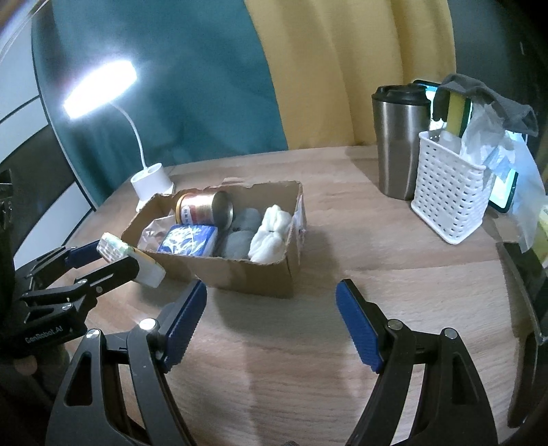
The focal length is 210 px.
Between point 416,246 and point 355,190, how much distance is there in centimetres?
14.5

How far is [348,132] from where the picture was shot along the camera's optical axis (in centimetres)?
43.5

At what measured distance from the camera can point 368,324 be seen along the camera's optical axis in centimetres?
7.4

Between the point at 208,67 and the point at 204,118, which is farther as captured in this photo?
the point at 204,118

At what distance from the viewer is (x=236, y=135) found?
19.83 inches

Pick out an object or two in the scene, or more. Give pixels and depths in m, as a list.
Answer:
- box (260, 274): 0.189 m
- white perforated basket (449, 192): 0.179 m
- steel tumbler (399, 144): 0.230 m

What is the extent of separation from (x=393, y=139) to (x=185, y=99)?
0.479 m

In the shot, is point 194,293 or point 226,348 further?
point 226,348

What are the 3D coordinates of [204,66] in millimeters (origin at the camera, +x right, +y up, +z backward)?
(-153, 360, -366)

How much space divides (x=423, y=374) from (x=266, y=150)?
54.4 centimetres

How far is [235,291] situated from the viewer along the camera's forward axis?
0.777ft

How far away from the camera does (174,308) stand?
0.083 m

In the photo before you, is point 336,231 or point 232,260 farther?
point 336,231

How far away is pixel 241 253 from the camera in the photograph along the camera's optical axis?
0.228 m

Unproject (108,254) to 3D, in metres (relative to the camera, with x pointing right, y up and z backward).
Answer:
(-0.141, -0.026, -0.141)

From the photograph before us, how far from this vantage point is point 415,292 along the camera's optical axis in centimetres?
17.9

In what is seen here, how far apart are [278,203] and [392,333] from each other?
227 millimetres

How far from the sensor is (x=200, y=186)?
464mm
